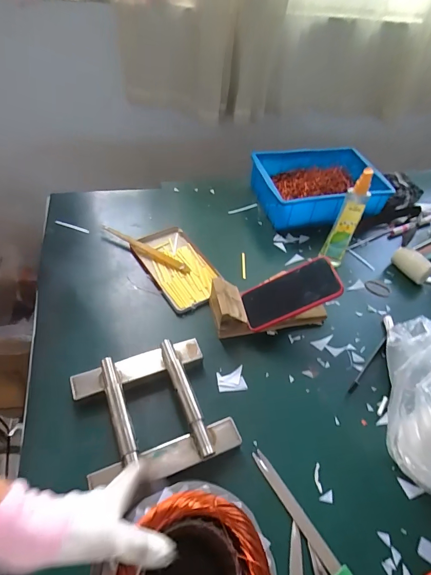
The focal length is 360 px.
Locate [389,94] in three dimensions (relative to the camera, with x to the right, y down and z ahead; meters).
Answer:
(0.601, -0.667, 1.243)

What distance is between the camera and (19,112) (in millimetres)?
1374

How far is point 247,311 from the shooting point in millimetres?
622

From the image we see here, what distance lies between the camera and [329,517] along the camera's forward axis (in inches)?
17.99

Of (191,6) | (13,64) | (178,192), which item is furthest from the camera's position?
(13,64)

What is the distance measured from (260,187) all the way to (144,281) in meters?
0.378

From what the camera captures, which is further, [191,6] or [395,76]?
[395,76]

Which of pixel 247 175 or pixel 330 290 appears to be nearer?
pixel 330 290

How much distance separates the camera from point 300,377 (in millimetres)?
581

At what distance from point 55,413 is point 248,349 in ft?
1.072

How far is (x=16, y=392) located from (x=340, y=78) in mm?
1433

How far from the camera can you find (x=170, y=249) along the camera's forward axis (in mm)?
742

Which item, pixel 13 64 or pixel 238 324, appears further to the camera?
pixel 13 64

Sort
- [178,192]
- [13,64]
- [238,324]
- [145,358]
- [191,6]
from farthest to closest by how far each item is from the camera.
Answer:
1. [13,64]
2. [191,6]
3. [178,192]
4. [238,324]
5. [145,358]

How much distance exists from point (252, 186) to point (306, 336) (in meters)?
0.412

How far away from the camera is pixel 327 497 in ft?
1.540

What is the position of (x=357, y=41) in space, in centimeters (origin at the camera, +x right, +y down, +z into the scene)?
(44.2, -76.3, 111.8)

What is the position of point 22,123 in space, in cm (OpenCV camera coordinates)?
(-74.9, -63.7, 139.9)

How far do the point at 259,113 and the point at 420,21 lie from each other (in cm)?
54.1

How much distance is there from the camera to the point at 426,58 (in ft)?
3.767

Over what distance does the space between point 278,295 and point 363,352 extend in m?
0.179

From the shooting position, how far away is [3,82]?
1.236 m

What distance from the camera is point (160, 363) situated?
0.552 metres
